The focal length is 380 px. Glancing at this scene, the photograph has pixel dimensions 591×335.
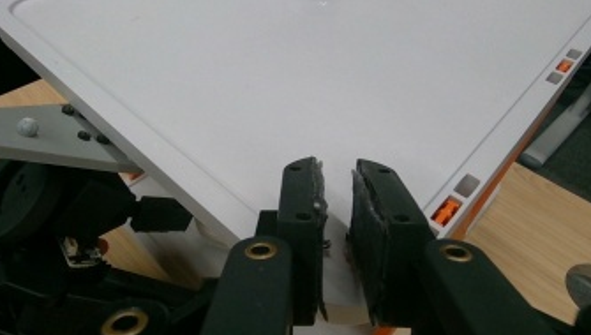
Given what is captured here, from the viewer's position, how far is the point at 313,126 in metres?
0.143

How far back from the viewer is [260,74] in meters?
0.165

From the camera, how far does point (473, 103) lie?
153 mm

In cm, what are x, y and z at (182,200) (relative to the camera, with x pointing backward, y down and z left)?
(-12.4, 1.1, 3.6)

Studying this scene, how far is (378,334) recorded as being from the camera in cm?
20.9

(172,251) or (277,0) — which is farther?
(172,251)

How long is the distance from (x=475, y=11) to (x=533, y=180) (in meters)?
0.211

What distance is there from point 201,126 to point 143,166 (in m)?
0.025

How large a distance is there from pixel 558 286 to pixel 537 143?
3.823ft

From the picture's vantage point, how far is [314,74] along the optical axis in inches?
6.51

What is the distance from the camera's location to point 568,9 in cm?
20.9

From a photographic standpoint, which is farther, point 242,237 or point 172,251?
point 172,251

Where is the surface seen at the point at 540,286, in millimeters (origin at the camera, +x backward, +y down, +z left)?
(-278, 89, -184)

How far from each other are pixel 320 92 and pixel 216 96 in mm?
42

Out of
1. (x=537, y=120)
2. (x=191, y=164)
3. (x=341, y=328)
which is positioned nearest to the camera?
(x=191, y=164)

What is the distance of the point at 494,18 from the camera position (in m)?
0.201

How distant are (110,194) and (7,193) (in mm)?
39

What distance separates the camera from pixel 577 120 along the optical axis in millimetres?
1321

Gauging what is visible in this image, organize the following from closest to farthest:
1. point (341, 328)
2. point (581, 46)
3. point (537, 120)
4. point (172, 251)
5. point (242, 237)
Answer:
point (242, 237)
point (537, 120)
point (581, 46)
point (341, 328)
point (172, 251)

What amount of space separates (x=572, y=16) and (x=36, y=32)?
27.2 centimetres

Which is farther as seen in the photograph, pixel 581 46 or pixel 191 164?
pixel 581 46

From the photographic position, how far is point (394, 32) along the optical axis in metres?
0.190

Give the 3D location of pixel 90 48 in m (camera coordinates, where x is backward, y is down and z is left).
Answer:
(-0.176, -0.054, 0.092)
